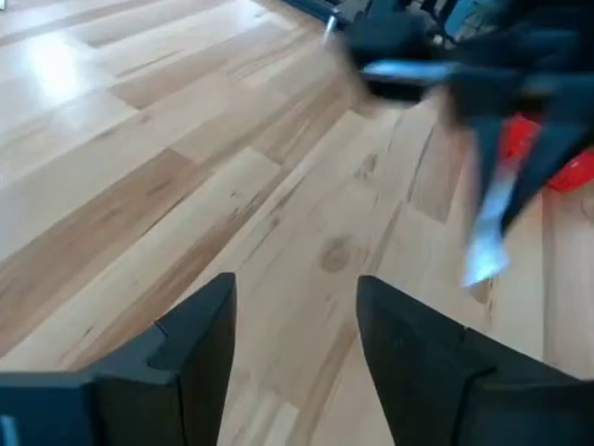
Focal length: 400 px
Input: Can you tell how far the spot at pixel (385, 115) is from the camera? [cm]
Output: Roughly 45.8 cm from the viewpoint.
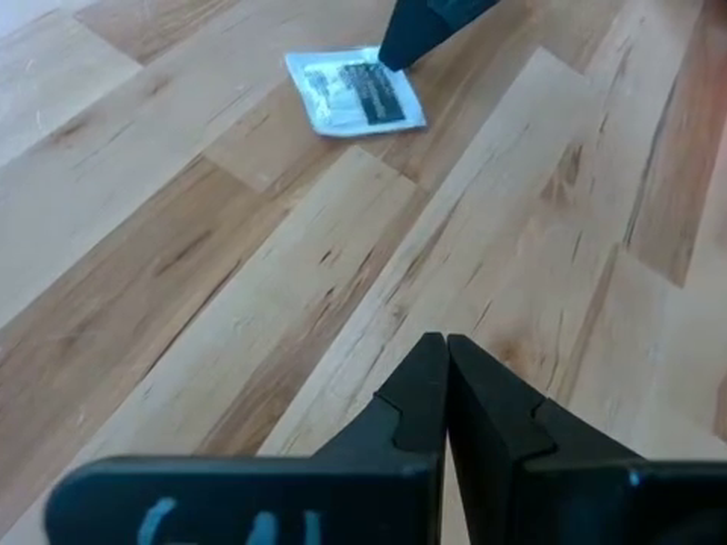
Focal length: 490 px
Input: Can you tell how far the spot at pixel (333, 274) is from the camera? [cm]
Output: Roughly 19.8 cm from the viewpoint.
